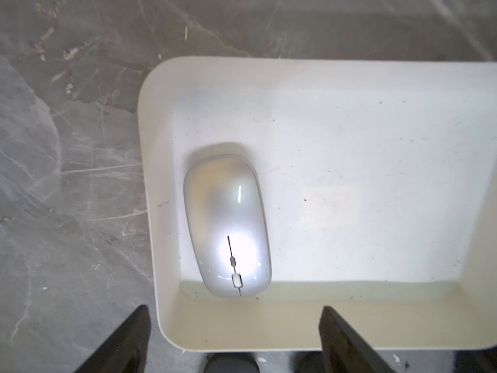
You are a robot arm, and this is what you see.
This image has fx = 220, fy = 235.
the silver mouse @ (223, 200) lateral offset from the fingertips (cm)	left: 0.4
fingertips to the silver mouse along approach axis (cm)	7.5
Wrist-cam up/down from the gripper's centerline toward the silver mouse	up
